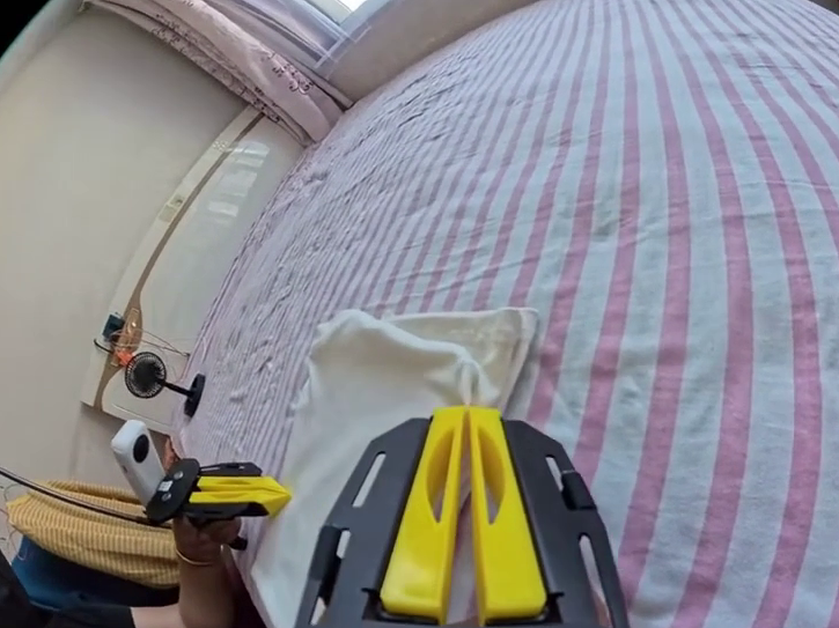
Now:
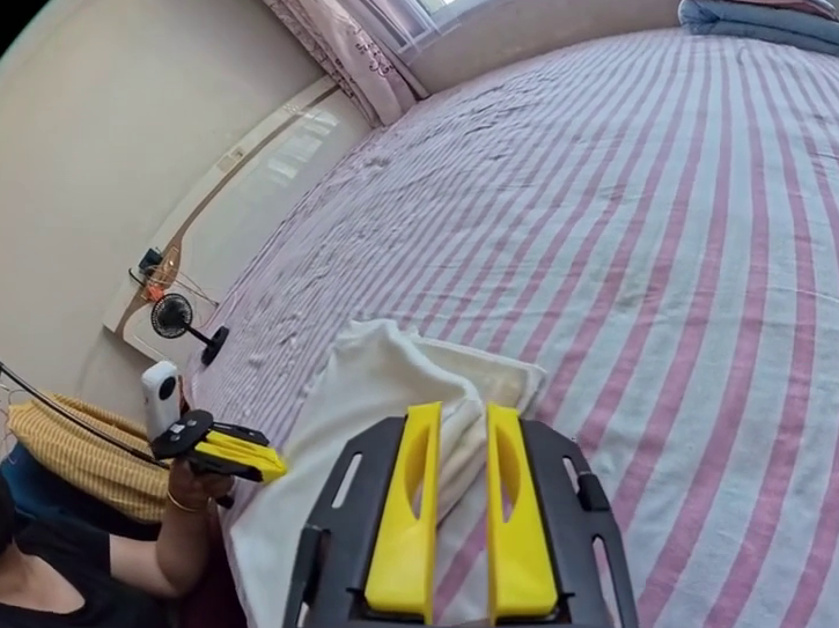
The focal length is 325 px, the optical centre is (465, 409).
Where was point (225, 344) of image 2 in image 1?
[204, 390]
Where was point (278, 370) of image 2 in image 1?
[261, 398]
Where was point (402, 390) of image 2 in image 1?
[390, 374]
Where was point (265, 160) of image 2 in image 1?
[205, 203]
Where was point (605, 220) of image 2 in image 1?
[560, 163]
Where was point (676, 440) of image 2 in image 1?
[695, 343]
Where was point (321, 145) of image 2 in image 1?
[256, 176]
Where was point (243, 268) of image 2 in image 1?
[206, 314]
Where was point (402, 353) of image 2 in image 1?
[381, 337]
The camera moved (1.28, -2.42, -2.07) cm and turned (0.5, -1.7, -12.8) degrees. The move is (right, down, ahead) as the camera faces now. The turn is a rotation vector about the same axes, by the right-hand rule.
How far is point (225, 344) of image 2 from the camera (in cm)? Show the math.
Same point in image 1: (204, 390)
Lens distortion: too large to triangulate
Estimated depth ≈ 115.0 cm
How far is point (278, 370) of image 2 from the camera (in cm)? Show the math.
Same point in image 1: (261, 398)
Lens distortion: too large to triangulate
Estimated depth ≈ 62.7 cm
